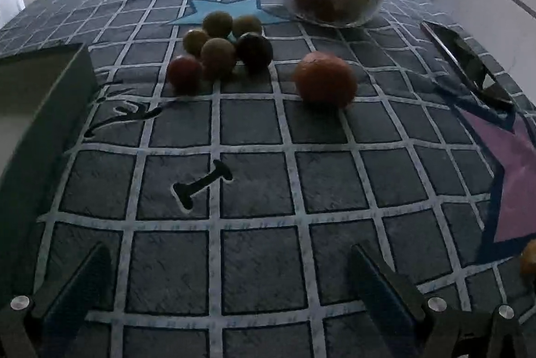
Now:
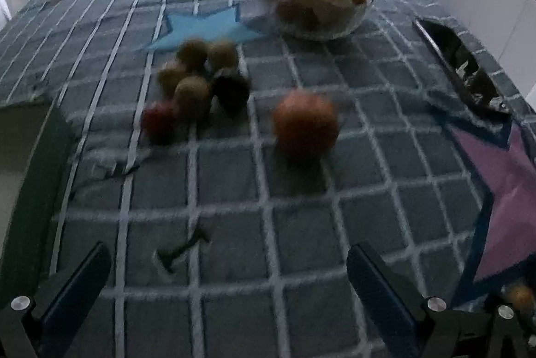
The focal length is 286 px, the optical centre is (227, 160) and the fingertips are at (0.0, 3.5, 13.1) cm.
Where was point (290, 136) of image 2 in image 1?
[313, 84]
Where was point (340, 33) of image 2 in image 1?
[353, 23]
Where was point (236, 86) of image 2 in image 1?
[259, 51]
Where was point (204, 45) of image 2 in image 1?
[229, 17]
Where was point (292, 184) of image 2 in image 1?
[314, 134]
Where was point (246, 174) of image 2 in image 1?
[269, 122]
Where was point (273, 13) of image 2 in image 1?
[292, 2]
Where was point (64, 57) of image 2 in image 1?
[89, 28]
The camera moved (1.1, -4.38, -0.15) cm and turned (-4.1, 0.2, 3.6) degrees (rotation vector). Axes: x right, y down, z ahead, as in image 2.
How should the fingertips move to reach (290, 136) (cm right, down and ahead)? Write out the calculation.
In image 1: (313, 84)
Lens distortion: small
Without the rotation = (313, 84) rotated by (4.1, -0.2, -3.6) degrees = (308, 56)
Disparity in y = 56 - 136 = -80 px
Pixels from centre = 56 - 160 = -104 px
Depth = (focal length · move down - pixels from centre · move ahead) / disparity = (286 · (-4.38) - (-104) · (-0.15)) / (-80) = (-1252.68 - 15.6) / (-80) = -1268.28 / (-80) = 15.9 cm
Right of the camera = (x - centre x) · depth / focal length = (290 - 227) · 15.9 / 286 = 3.5 cm
Down from the camera = (y - centre y) · depth / focal length = (136 - 160) · 15.9 / 286 = -1.3 cm
Offset = (right, down, depth) - fingertips = (3.5, -1.3, 15.9) - (0.0, 3.5, 13.1) = (3.5, -4.8, 2.8) cm
Would the fingertips close on that exact spot? no
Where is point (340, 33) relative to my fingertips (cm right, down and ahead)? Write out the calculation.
In image 1: (353, 23)
Lens distortion: too large to triangulate
Depth by eye ≈ 23.2 cm
Right of the camera ≈ 10.5 cm
Down from the camera ≈ -11.8 cm
Offset = (right, down, depth) - fingertips = (10.5, -11.8, 23.2) - (0.0, 3.5, 13.1) = (10.5, -15.3, 10.1) cm
Would the fingertips close on that exact spot? no
